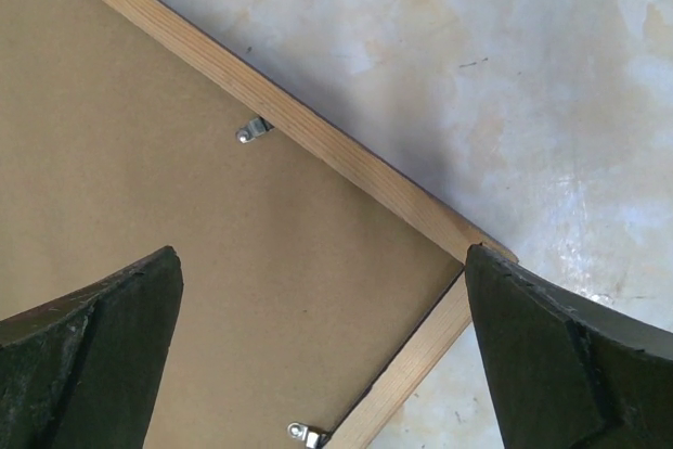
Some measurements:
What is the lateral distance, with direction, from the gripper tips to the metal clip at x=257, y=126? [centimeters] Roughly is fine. 3 cm left.
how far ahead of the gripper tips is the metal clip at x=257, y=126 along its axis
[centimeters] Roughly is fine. 9 cm.
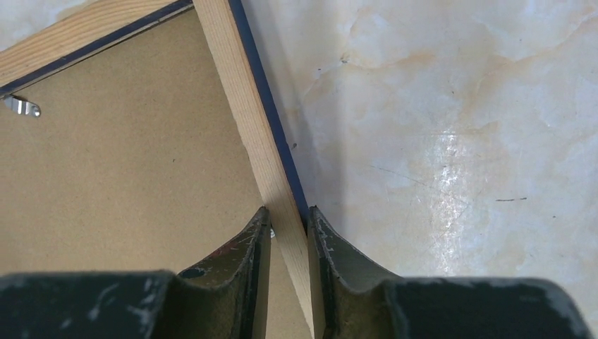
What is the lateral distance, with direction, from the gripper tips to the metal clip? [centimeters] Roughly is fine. 15 cm left.
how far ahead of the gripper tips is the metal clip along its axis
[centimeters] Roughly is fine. 6 cm.
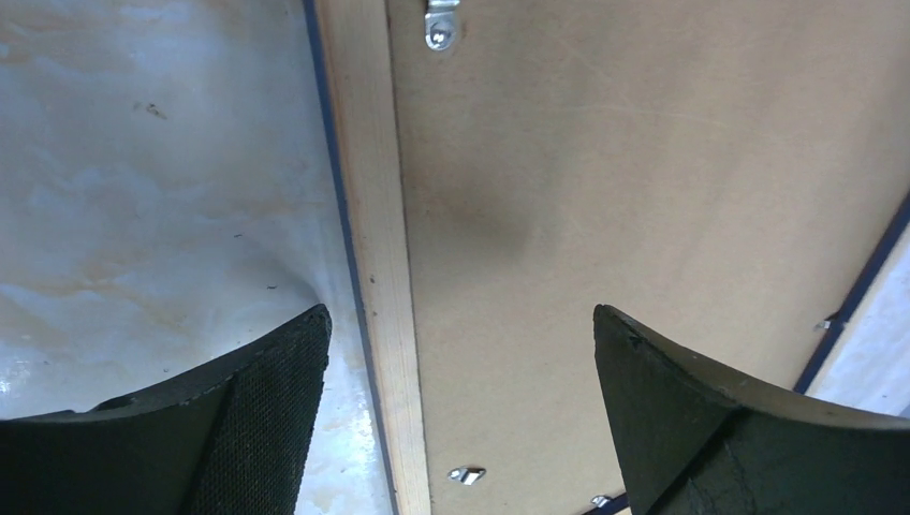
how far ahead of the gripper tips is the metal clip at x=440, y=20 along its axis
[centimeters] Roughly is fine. 4 cm.
